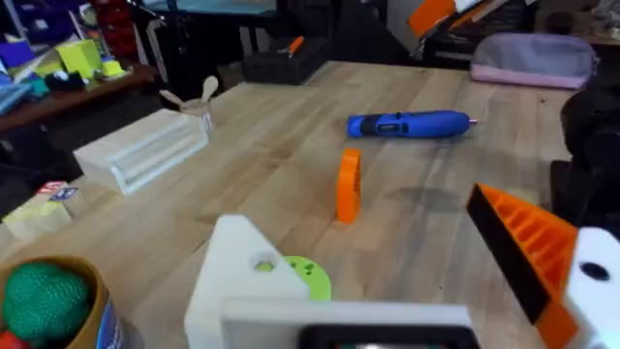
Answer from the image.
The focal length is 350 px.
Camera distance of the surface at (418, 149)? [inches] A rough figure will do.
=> 24 in from the camera.
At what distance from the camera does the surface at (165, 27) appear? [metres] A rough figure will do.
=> Depth: 2.69 m.
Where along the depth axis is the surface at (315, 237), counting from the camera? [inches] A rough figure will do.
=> Approximately 18 in.
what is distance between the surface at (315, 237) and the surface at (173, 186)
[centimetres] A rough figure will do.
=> approx 27 cm
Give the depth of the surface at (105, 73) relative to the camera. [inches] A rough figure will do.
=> Around 61 in.
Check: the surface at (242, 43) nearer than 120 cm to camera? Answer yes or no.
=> no
